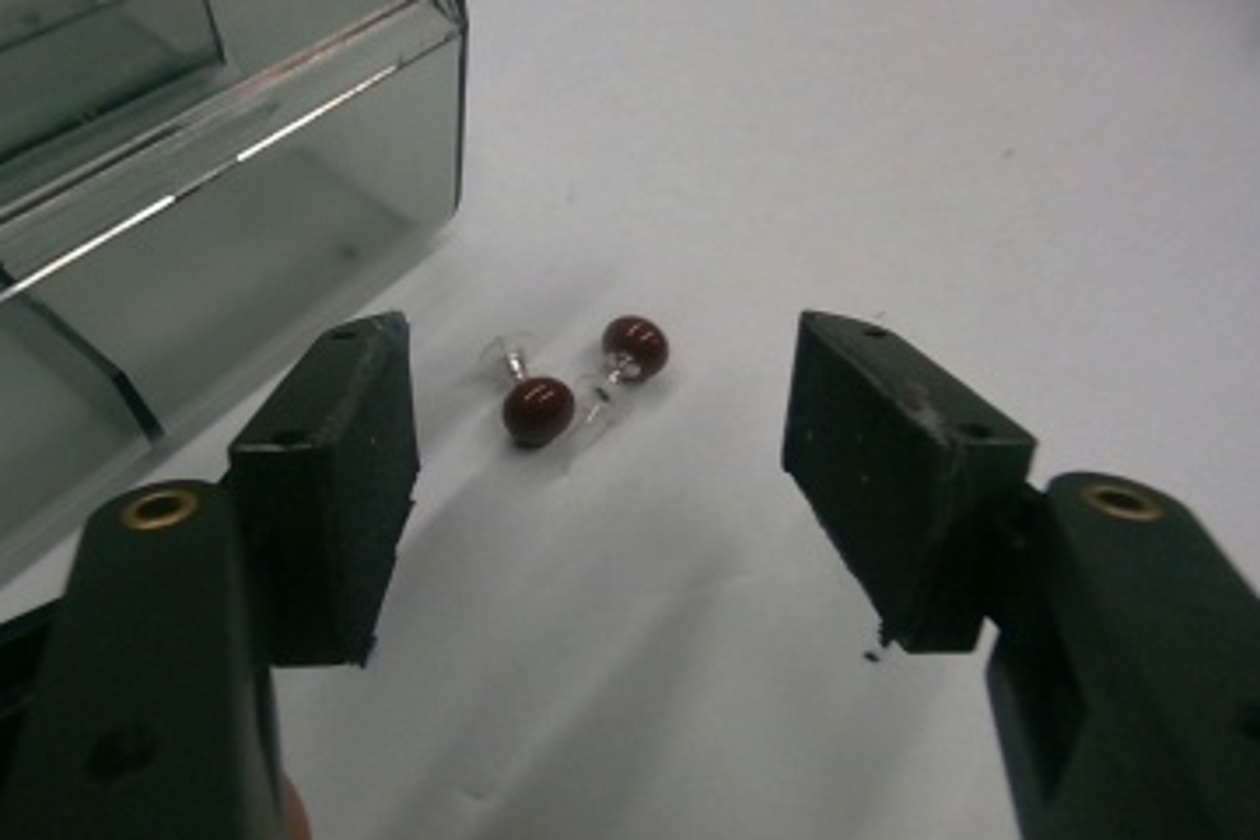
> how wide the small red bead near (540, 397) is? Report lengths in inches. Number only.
0.4
